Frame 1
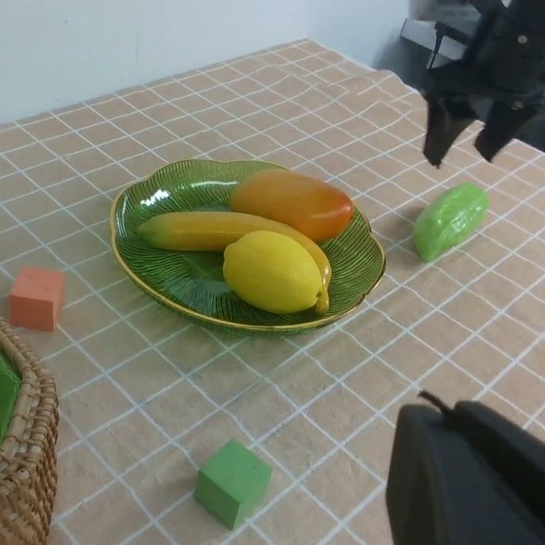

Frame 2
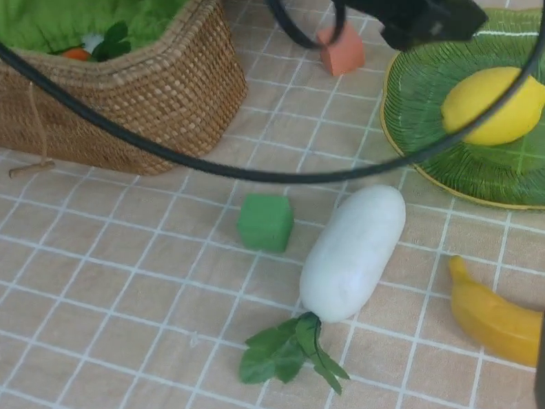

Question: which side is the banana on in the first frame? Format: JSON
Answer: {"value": "left"}

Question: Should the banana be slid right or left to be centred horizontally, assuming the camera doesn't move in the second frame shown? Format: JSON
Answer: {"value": "left"}

